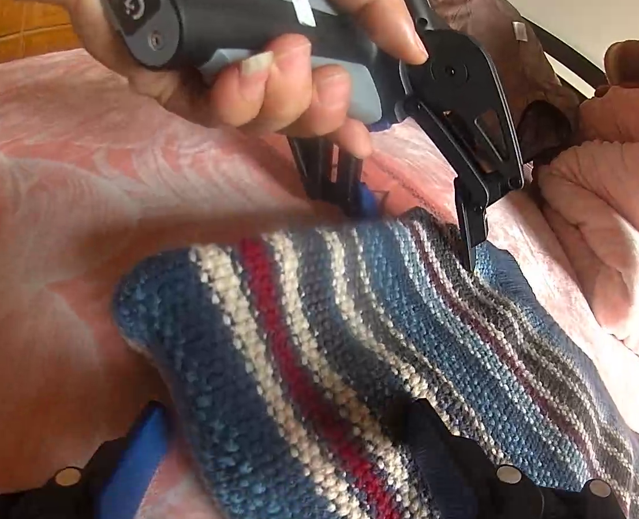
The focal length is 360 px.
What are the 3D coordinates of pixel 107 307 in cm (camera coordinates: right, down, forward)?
(-8.5, 1.7, 12.3)

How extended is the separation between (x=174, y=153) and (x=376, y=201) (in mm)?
154

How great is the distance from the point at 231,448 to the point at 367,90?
0.15 metres

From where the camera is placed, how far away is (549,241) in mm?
453

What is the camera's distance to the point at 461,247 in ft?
0.67

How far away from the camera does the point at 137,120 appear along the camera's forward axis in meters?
0.25

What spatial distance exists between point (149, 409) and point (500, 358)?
6.09 inches

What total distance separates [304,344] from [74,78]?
387mm

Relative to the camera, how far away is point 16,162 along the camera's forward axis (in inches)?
6.36

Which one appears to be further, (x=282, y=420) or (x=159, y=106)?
(x=159, y=106)

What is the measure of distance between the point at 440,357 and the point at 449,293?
1.91 inches

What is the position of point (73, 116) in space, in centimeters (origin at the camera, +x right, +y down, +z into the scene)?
(-19.6, -12.7, 22.1)

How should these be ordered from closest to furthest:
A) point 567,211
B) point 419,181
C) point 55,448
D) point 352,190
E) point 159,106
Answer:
point 55,448, point 352,190, point 159,106, point 419,181, point 567,211

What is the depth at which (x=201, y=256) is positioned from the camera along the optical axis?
102 millimetres

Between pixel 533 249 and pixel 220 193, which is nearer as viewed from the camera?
pixel 220 193

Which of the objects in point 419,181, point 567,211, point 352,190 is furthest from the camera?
point 567,211

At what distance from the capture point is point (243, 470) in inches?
3.21

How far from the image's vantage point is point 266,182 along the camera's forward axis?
0.24 meters

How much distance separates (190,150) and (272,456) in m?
0.22

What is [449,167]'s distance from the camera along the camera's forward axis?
0.47 m

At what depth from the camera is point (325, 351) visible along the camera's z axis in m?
0.12

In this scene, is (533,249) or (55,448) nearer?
(55,448)

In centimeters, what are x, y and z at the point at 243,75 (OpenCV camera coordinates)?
(-2.1, -5.6, 9.4)
